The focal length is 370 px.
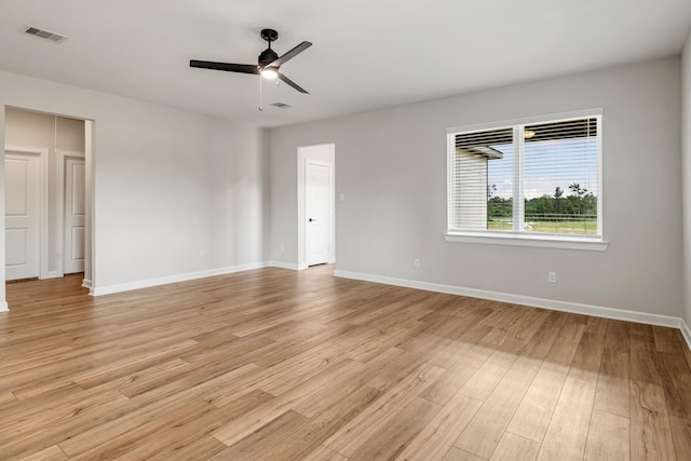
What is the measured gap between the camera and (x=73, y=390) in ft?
7.96

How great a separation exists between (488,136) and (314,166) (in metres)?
3.62

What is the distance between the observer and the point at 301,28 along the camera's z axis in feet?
10.5

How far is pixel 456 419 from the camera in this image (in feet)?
6.91

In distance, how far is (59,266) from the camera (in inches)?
256

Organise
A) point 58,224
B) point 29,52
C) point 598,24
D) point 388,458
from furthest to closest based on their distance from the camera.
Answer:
point 58,224, point 29,52, point 598,24, point 388,458

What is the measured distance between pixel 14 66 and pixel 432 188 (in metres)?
5.12

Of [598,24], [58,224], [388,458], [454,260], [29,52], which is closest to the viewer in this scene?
[388,458]

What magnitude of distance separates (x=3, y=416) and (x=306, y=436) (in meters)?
1.73

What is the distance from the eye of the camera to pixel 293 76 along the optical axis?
14.2ft

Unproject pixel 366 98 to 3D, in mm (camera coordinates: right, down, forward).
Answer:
(294, -1837, 5227)

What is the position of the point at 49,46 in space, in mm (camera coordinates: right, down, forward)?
(-2825, -1749, 3572)

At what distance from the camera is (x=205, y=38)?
11.2 ft

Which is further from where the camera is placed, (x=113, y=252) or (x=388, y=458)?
(x=113, y=252)

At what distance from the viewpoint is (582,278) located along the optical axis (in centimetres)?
422

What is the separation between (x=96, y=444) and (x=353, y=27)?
334 centimetres

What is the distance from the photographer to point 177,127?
591 cm

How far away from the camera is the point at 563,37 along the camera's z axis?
334 cm

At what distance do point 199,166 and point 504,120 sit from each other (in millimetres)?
4711

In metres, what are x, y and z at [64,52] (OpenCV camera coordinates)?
(-2.77, -1.76, 3.69)

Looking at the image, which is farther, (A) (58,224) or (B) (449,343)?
(A) (58,224)

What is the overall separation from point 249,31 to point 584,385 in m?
3.77

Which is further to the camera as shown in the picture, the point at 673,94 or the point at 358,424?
the point at 673,94
